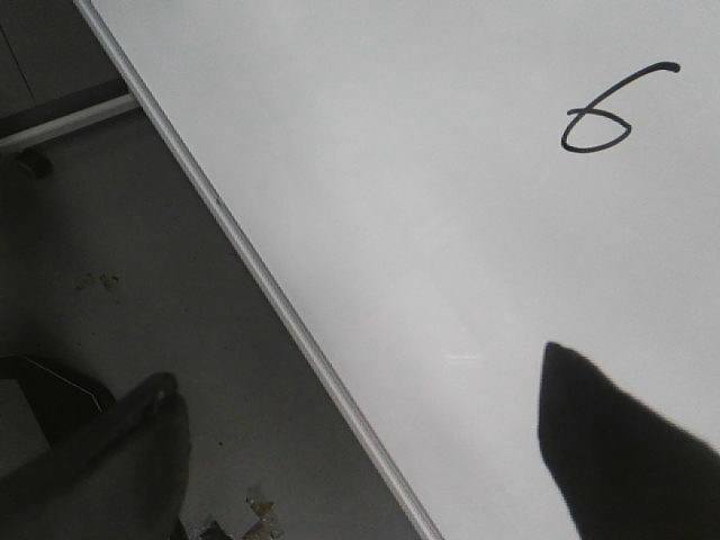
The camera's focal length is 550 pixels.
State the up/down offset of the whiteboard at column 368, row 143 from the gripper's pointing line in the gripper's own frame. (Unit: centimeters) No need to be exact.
Nudge it 1 centimeter up.
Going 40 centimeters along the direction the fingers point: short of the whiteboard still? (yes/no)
No
